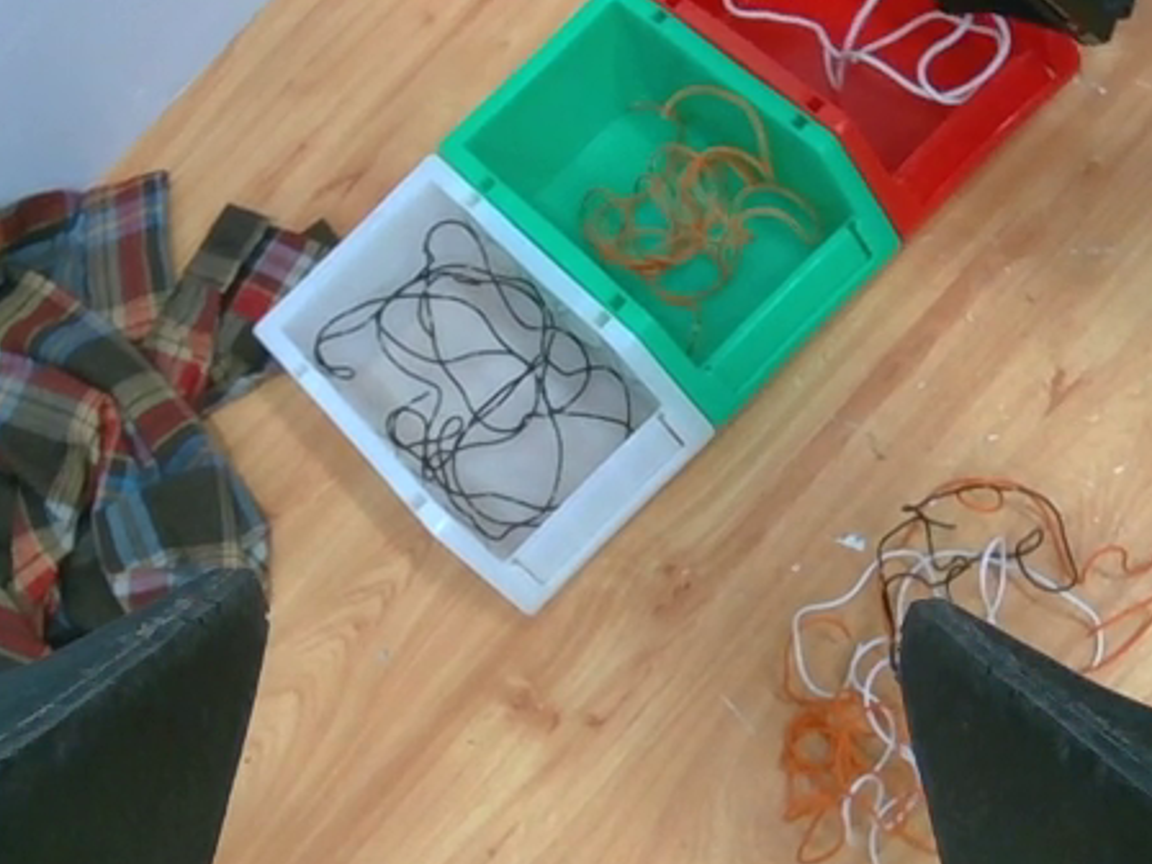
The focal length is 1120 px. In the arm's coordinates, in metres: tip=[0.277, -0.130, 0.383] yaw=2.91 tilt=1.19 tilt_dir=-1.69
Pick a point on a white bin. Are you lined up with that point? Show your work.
White bin: pixel (621, 466)
Where the gripper would land if lowered straight down: (804, 755)
Error right in the image ≈ -0.073 m
Error up in the image ≈ 0.123 m
Image right, in the arm's axes = (cos(yaw), sin(yaw)) = (cos(2.91), sin(2.91)) = (-0.973, 0.230)
Image up, in the arm's axes = (-sin(yaw), cos(yaw)) = (-0.230, -0.973)
Move = error right × image right + error up × image up = -0.073 × (-0.973, 0.230) + 0.123 × (-0.230, -0.973) = (0.043, -0.136) m
Target = tip + move = (0.277, -0.130) + (0.043, -0.136) = (0.320, -0.266) m
Distance to move = √(0.043² + (-0.136)²) = 0.143 m
Lined up (within 0.02 m)? 0.143 ≥ 0.02, so no
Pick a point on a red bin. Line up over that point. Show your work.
Red bin: pixel (914, 140)
Where the gripper would land if lowered straight down: (804, 755)
Error right in the image ≈ 0.063 m
Error up in the image ≈ 0.276 m
Image right, in the arm's axes = (cos(yaw), sin(yaw)) = (cos(2.91), sin(2.91)) = (-0.973, 0.230)
Image up, in the arm's axes = (-sin(yaw), cos(yaw)) = (-0.230, -0.973)
Move = error right × image right + error up × image up = 0.063 × (-0.973, 0.230) + 0.276 × (-0.230, -0.973) = (-0.125, -0.254) m
Target = tip + move = (0.277, -0.130) + (-0.125, -0.254) = (0.152, -0.384) m
Distance to move = √((-0.125)² + (-0.254)²) = 0.283 m
Already lined up (within 0.02 m)? 0.283 ≥ 0.02, so no
